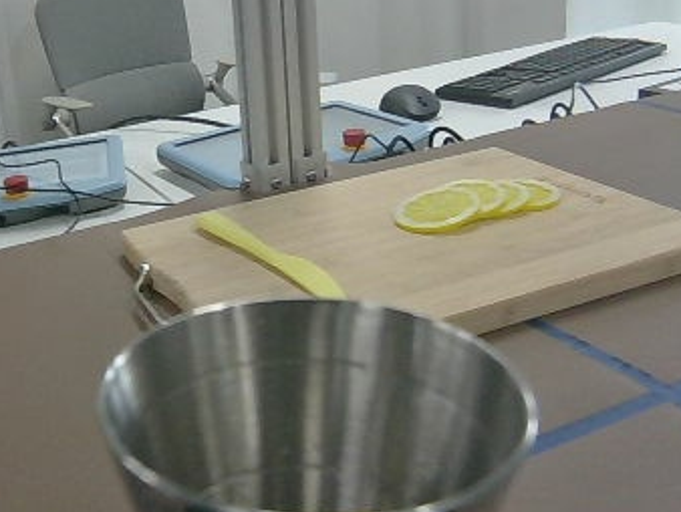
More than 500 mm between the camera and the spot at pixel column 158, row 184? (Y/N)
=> Y
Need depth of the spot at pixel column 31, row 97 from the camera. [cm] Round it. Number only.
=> 251
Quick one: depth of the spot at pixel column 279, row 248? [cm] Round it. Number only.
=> 61
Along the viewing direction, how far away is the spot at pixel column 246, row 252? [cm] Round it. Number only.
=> 61
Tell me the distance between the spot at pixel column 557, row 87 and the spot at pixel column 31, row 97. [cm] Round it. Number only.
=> 161
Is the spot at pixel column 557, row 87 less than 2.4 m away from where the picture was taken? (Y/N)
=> Y
